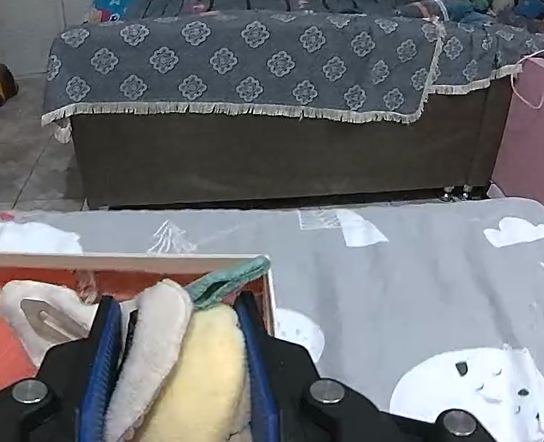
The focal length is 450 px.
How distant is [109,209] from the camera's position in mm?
1581

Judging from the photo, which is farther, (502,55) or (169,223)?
(502,55)

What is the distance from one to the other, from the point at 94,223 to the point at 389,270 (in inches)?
9.37

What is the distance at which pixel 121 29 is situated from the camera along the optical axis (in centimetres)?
118.6

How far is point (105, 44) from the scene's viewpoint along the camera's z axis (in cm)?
119.2

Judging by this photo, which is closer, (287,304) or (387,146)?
(287,304)

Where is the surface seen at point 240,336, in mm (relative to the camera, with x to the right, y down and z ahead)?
(-7, 27, 103)

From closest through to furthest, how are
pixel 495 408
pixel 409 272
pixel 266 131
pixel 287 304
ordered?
pixel 495 408, pixel 287 304, pixel 409 272, pixel 266 131

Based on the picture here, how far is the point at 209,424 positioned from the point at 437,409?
0.184 m

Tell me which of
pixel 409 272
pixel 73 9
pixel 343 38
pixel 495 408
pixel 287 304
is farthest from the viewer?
pixel 73 9

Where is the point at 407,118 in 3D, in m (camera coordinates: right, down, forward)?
(0.489, -0.349, 1.510)

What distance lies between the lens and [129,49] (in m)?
1.215

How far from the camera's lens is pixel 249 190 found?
64.07 inches

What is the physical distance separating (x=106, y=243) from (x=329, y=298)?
174 millimetres

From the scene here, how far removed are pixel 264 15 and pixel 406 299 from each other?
120.5 centimetres

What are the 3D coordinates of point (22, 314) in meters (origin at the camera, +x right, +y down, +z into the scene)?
(-0.075, 0.030, 0.120)

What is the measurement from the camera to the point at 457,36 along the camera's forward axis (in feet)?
4.527

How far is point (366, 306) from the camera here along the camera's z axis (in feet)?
0.951

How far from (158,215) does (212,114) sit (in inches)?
42.85

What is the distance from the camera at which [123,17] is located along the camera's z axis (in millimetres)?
1994

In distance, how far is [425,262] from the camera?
1.072 feet

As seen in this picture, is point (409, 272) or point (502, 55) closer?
point (409, 272)

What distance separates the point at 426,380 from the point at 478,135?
1.633 meters
